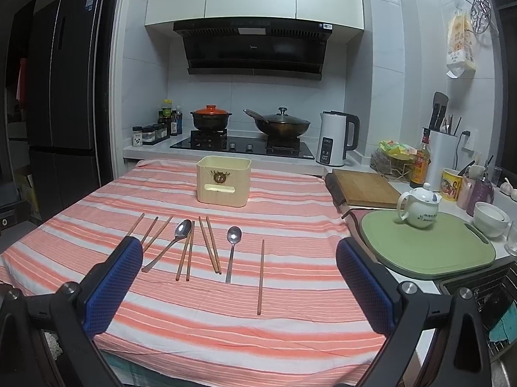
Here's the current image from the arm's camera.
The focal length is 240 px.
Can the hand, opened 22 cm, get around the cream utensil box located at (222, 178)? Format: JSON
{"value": true}

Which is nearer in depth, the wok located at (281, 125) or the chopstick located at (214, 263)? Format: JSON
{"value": "chopstick"}

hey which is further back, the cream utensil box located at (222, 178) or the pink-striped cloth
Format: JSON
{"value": "cream utensil box"}

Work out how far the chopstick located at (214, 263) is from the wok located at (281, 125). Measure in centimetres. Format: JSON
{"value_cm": 86.7}

